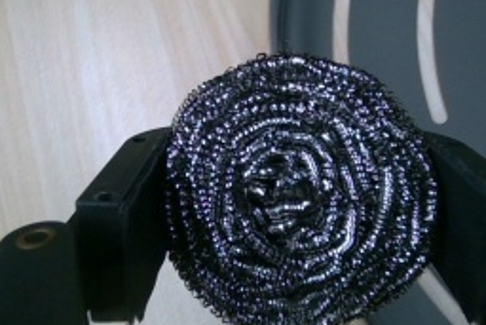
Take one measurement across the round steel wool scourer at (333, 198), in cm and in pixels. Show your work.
Actual size ≈ 5.3 cm
Edge pixels: (168, 198), (435, 198)
Apparent size = 435 − 168 = 267 px
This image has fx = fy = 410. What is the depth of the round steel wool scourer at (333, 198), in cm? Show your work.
Distance = focal length × actual size / apparent size = 410 × 5.3 / 267 = 8.1 cm
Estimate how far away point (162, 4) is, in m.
0.218
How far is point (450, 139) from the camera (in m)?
0.092
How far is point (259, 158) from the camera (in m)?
0.079
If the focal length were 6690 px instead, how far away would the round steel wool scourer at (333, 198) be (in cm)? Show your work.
Distance = focal length × actual size / apparent size = 6690 × 5.3 / 267 = 132.8 cm
